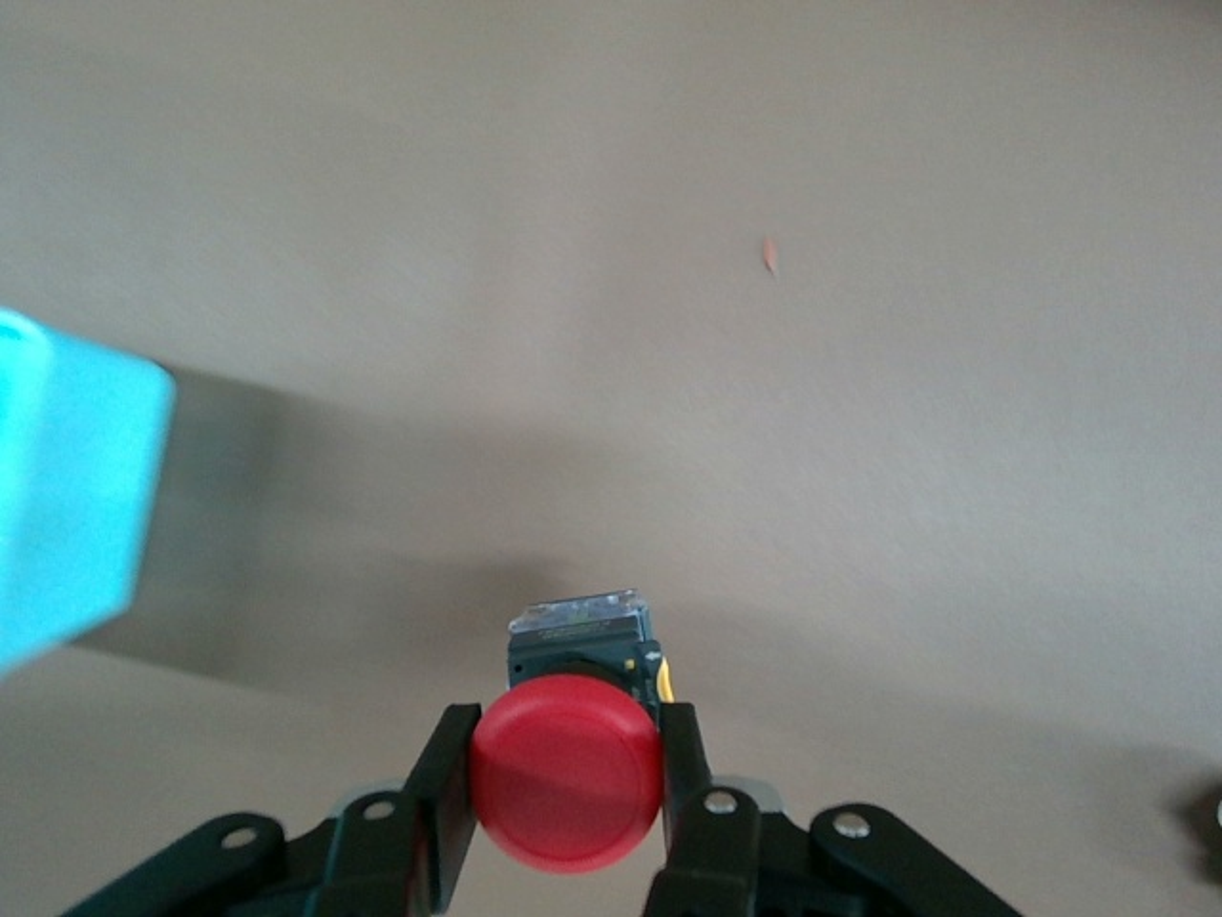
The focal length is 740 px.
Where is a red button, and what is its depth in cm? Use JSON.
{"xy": [566, 753], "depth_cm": 13.7}
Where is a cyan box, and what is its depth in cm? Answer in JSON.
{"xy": [86, 405], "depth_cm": 22.6}
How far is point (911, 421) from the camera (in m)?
0.267
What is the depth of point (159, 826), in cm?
27.4
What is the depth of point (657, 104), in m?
0.264
